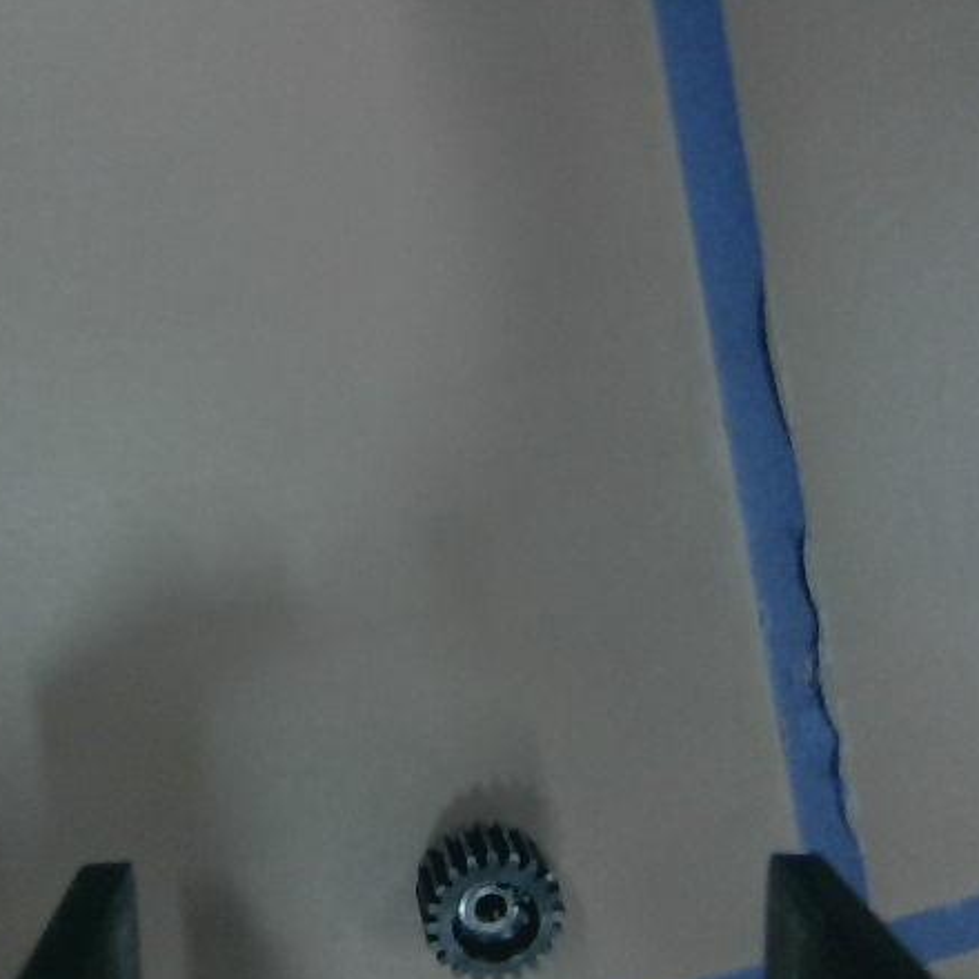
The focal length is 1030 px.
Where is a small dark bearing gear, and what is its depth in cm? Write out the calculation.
Position in the image: (488, 895)
Opposite edges: (474, 825), (506, 975)
Span in pixels = √((506 − 474)² + (975 − 825)²) = 153 px
Real span ≈ 2.3 cm
Distance = focal length × real span / span in pixels = 1030 × 2.3 / 153 = 15.5 cm
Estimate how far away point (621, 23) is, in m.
0.147
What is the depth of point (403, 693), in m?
0.160
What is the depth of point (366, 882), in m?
0.164
